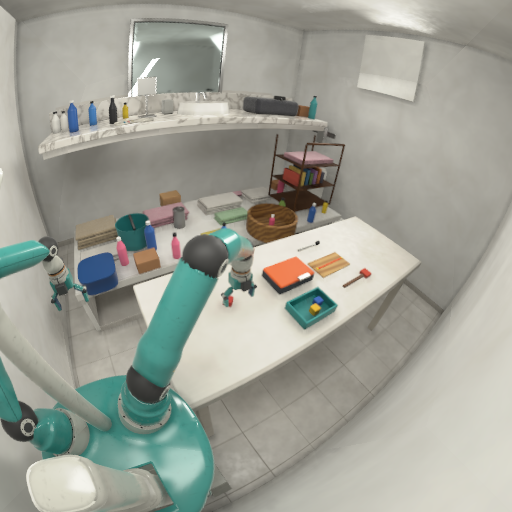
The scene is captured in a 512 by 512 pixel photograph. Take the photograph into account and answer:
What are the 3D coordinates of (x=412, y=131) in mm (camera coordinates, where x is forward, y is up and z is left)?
(1936, 1226, -1541)

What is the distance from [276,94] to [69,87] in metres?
2.521

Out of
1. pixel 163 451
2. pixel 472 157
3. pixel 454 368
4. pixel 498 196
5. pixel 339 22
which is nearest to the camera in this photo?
pixel 454 368

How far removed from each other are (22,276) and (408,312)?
10.384ft

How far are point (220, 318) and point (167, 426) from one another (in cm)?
51.9

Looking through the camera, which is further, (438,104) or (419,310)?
(419,310)

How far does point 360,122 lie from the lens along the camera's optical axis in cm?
239.7

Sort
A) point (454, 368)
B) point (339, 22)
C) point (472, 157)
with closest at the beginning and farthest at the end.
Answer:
1. point (454, 368)
2. point (472, 157)
3. point (339, 22)

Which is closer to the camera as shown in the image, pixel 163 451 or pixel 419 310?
pixel 163 451

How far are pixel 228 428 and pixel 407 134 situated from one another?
290.7 cm

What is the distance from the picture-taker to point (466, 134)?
1.486 m

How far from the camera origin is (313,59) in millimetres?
2528

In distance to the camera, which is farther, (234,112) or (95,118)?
(234,112)

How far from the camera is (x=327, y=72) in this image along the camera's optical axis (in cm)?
245.9

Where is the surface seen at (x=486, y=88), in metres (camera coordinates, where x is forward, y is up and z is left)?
(1.134, 1.416, -1.949)

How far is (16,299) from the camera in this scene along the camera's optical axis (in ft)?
2.890

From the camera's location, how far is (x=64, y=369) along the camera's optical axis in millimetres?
1219

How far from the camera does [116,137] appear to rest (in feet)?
4.580

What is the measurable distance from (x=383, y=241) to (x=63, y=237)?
3.287 metres

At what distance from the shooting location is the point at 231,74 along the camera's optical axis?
2.423m

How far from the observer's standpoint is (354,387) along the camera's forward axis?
155.6 centimetres

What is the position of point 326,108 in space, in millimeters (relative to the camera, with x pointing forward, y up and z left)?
(2702, 1849, -884)

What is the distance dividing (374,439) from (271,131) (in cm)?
354.1
